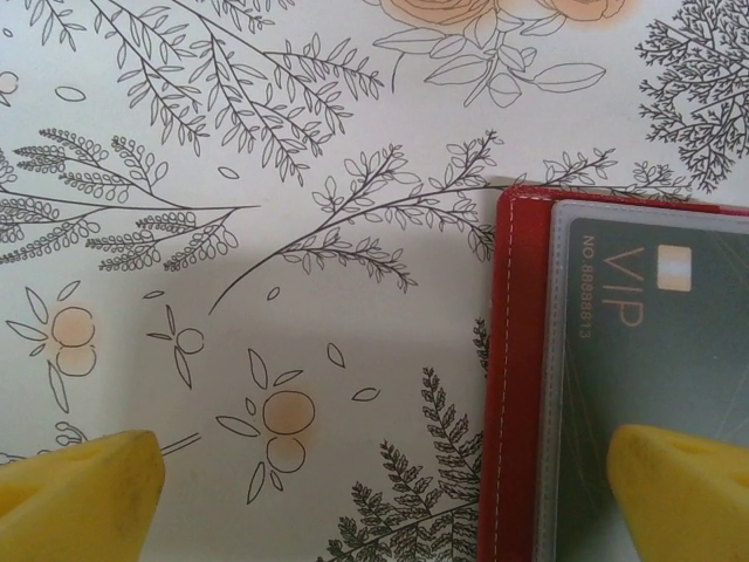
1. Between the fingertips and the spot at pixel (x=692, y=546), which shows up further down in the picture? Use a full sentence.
In the picture, the spot at pixel (x=692, y=546) appears further down.
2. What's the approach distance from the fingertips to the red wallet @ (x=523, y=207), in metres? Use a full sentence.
Along where the gripper points, the separation between its tips and the red wallet @ (x=523, y=207) is 0.040 m.
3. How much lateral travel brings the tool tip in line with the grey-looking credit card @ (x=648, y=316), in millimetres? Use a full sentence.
Seen from the wrist camera, the grey-looking credit card @ (x=648, y=316) is offset from the fingertips by 63 mm to the right.
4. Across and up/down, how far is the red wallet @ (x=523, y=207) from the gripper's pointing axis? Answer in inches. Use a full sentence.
To center the red wallet @ (x=523, y=207) on the tool axis, the gripper moves 1.3 in to the right and 1.5 in up.
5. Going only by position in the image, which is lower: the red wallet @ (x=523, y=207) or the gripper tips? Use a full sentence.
In the image, the gripper tips appear lower than the red wallet @ (x=523, y=207).
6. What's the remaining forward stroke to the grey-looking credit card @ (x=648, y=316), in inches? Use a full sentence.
Projected onto the approach axis, the distance from the fingertips to the grey-looking credit card @ (x=648, y=316) comes to 1.0 in.
